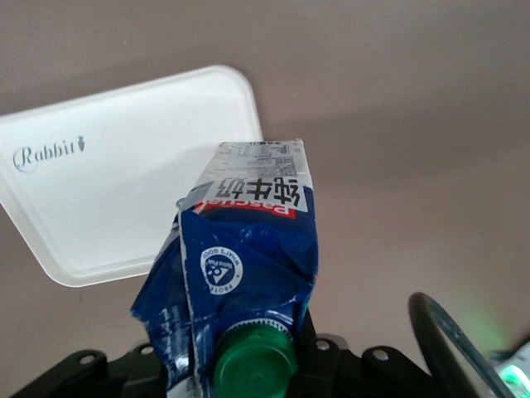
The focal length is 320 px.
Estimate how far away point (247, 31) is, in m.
0.310
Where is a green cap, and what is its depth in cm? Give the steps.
Pixel: (257, 365)
Edges: (217, 361), (296, 361)
Span in the image = 296 − 217 = 79 px
True span ≈ 2.5 cm
Distance from the camera = focal length × true span ÷ span in the image = 320 × 2.5 ÷ 79 = 10.1 cm
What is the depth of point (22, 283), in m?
0.426
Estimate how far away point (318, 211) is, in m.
0.397
